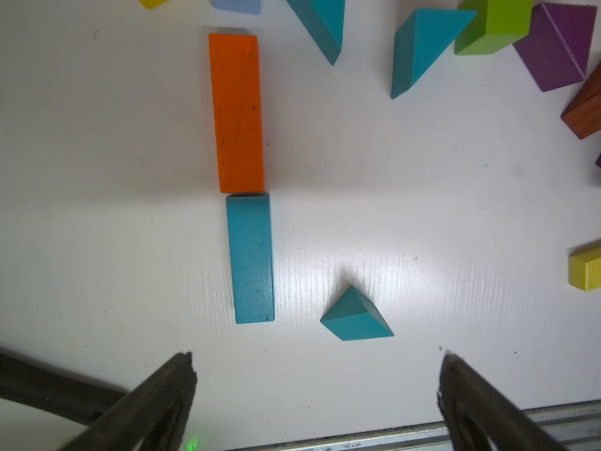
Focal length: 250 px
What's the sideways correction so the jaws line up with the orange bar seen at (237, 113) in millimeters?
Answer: Left by 50 mm
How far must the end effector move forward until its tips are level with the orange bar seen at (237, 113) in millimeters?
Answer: 110 mm
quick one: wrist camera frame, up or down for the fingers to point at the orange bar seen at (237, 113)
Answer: Up
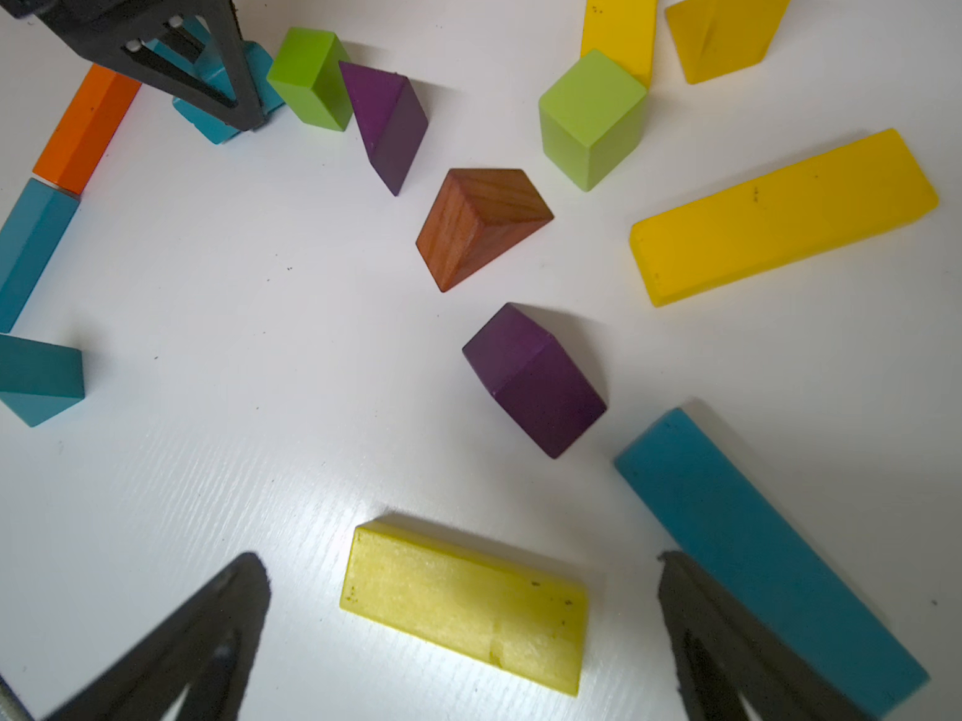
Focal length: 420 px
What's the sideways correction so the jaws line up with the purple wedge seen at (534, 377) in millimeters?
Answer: Right by 27 mm
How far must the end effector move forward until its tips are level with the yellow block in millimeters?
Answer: 31 mm
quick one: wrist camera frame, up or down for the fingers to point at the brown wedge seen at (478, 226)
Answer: Up
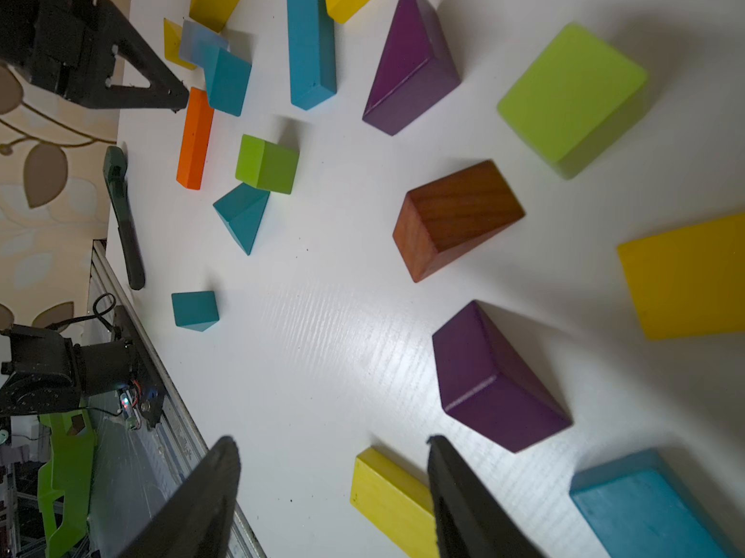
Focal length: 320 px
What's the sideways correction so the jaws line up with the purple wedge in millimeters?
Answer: Right by 61 mm
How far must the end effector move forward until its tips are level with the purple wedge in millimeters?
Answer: 26 mm
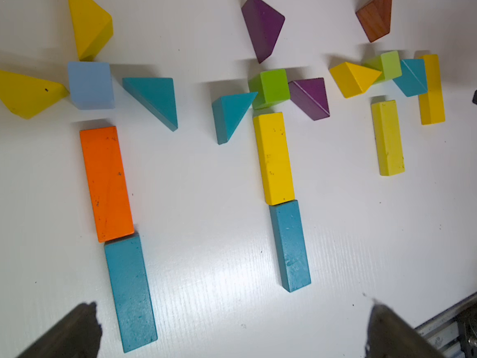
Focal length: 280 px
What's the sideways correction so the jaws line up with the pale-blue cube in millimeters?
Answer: Left by 111 mm
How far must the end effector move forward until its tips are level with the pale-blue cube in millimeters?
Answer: 155 mm
